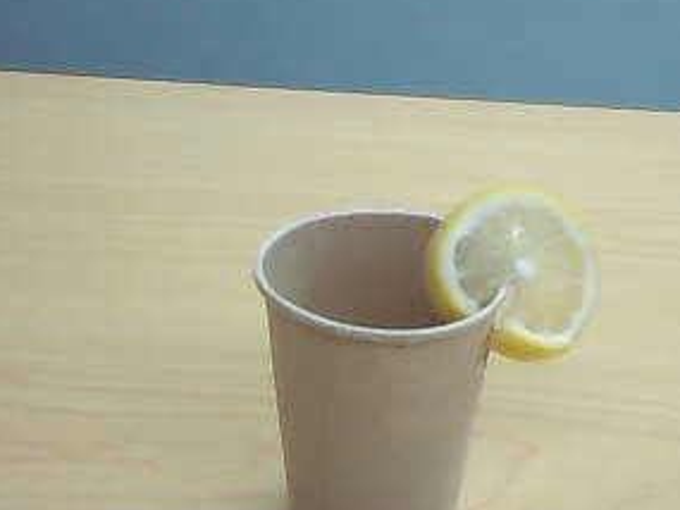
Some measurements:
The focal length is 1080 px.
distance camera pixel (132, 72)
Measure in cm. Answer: 75.8
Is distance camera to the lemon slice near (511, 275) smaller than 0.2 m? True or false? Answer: False.
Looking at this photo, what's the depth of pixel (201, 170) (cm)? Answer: 61.4
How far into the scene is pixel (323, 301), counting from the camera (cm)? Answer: 35.2
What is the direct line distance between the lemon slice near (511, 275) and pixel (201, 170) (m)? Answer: 0.333
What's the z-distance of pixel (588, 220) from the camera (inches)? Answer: 22.2
